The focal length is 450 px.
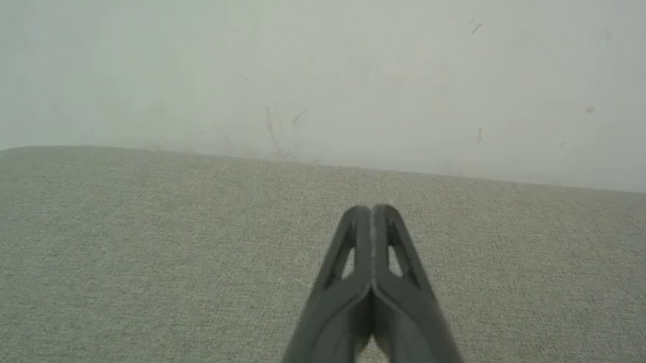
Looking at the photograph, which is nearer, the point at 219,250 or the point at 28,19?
the point at 219,250

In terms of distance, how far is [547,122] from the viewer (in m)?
0.516

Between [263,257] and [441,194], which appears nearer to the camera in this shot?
[263,257]

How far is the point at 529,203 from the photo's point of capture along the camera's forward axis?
377 mm

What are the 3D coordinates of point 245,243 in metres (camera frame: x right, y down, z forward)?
(-0.052, 0.043, 0.325)

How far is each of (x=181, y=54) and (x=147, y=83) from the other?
0.063 m

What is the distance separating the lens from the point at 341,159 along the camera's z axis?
1.937 ft

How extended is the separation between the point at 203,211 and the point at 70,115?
1.194ft

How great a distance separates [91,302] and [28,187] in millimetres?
182

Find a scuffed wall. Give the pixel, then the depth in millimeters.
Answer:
[389,1], 475 millimeters

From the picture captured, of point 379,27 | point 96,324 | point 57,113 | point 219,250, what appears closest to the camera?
point 96,324

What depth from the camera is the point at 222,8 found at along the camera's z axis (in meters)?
0.513

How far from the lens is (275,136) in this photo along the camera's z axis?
58.9 cm

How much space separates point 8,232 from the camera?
0.351 meters

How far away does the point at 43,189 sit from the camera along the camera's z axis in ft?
1.334

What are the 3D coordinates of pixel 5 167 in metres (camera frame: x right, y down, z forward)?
(-0.294, -0.014, 0.458)

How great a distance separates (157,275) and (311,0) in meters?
0.330

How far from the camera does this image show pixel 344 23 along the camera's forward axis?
496mm
